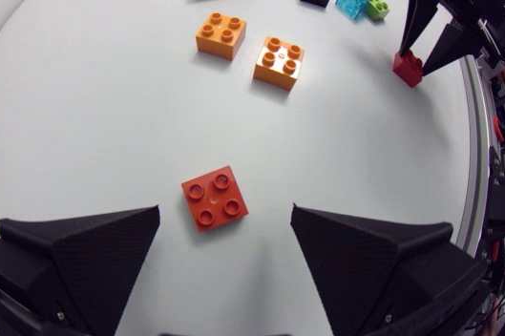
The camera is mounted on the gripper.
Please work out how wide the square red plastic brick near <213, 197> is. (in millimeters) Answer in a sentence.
The physical width of the square red plastic brick near <213, 197> comes out to 31 mm.

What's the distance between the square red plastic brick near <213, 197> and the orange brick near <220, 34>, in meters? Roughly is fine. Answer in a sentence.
Taking depth into account, the square red plastic brick near <213, 197> and the orange brick near <220, 34> are 0.12 m apart.

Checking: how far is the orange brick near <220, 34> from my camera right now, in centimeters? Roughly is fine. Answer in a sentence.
Seen from the camera, the orange brick near <220, 34> lies at a depth of 15 cm.

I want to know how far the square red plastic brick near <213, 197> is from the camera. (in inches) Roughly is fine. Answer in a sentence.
The distance from the camera to the square red plastic brick near <213, 197> is 5 in.

